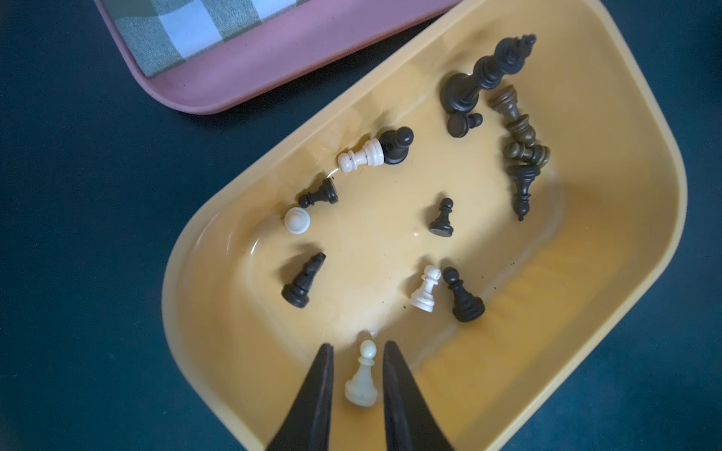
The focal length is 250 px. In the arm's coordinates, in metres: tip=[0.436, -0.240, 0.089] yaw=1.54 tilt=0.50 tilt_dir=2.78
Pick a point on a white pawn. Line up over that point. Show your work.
White pawn: at (361, 375)
Spot straight below the gripper: (339, 301)
Gap right in the picture: about 0.013 m
Gap up in the picture: about -0.042 m
Picture right, in the arm's axes = (cos(yaw), sin(yaw)) = (cos(1.54), sin(1.54)) = (0.031, 1.000)
Picture up, in the arm's axes = (-sin(yaw), cos(yaw)) = (-1.000, 0.031)
Move = gap right * picture right + gap up * picture up = 0.013 * (0.031, 1.000) + (-0.042) * (-1.000, 0.031) = (0.042, 0.012) m
New position = tip + move = (0.436, -0.240) + (0.042, 0.012) = (0.478, -0.228) m
Distance to move = sqrt(0.042^2 + 0.012^2) = 0.044 m
Already lined up (within 0.02 m)? 0.044 >= 0.02, so no
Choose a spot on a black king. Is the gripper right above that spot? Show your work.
Black king: at (485, 73)
Spot straight below the gripper: (339, 301)
Gap right in the picture: about 0.078 m
Gap up in the picture: about 0.126 m
Picture right, in the arm's axes = (cos(yaw), sin(yaw)) = (cos(1.54), sin(1.54)) = (0.031, 1.000)
Picture up, in the arm's axes = (-sin(yaw), cos(yaw)) = (-1.000, 0.031)
Move = gap right * picture right + gap up * picture up = 0.078 * (0.031, 1.000) + 0.126 * (-1.000, 0.031) = (-0.124, 0.082) m
New position = tip + move = (0.436, -0.240) + (-0.124, 0.082) = (0.312, -0.158) m
Distance to move = sqrt((-0.124)^2 + 0.082^2) = 0.149 m
Lined up (within 0.02 m)? 0.149 >= 0.02, so no
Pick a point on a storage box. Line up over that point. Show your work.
Storage box: at (586, 350)
Spot straight below the gripper: (339, 301)
Gap right in the picture: about 0.115 m
Gap up in the picture: about -0.010 m
Picture right, in the arm's axes = (cos(yaw), sin(yaw)) = (cos(1.54), sin(1.54)) = (0.031, 1.000)
Picture up, in the arm's axes = (-sin(yaw), cos(yaw)) = (-1.000, 0.031)
Move = gap right * picture right + gap up * picture up = 0.115 * (0.031, 1.000) + (-0.010) * (-1.000, 0.031) = (0.014, 0.115) m
New position = tip + move = (0.436, -0.240) + (0.014, 0.115) = (0.450, -0.125) m
Distance to move = sqrt(0.014^2 + 0.115^2) = 0.116 m
Already lined up (within 0.02 m)? 0.116 >= 0.02, so no
